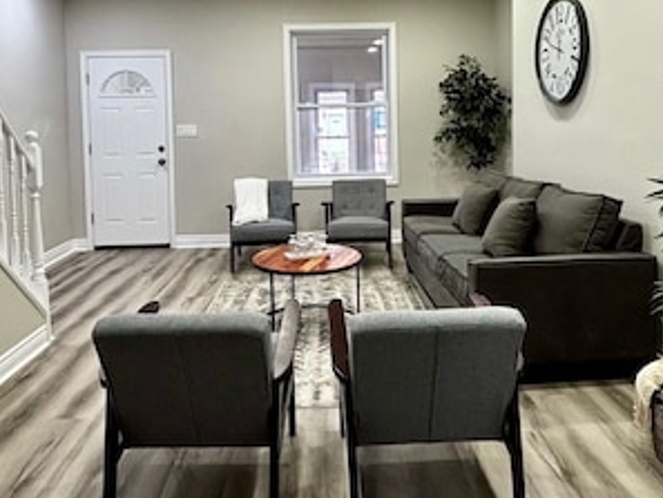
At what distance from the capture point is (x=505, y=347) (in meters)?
1.91

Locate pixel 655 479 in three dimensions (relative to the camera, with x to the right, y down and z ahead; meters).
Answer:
(1.22, 0.83, 2.38)

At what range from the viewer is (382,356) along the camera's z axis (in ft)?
6.21

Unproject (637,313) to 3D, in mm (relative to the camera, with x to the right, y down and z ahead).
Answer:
(1538, 291, 3020)

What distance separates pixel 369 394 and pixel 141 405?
2.44 feet

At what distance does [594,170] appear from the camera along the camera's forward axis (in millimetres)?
3627

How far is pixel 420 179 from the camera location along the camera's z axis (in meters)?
6.34

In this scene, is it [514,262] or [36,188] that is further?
[36,188]

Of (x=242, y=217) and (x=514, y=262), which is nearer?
(x=514, y=262)

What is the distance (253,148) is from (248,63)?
920 millimetres

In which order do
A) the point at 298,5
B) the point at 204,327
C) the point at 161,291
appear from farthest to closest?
1. the point at 298,5
2. the point at 161,291
3. the point at 204,327

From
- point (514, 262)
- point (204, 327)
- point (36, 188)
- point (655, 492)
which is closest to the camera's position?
point (204, 327)

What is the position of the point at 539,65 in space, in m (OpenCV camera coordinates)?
(1.60, -1.43, 4.28)

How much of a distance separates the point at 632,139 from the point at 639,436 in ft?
4.93

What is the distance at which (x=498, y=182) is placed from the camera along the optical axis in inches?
183

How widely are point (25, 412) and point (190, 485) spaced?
111 cm

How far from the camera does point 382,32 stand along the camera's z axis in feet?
19.7

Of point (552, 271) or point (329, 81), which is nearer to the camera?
point (552, 271)

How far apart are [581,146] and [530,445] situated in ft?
6.77

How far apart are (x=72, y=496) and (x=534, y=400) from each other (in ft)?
6.77

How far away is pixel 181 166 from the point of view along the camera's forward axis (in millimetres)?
6247

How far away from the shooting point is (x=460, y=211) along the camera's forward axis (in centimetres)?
465

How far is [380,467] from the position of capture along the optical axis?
97.9 inches
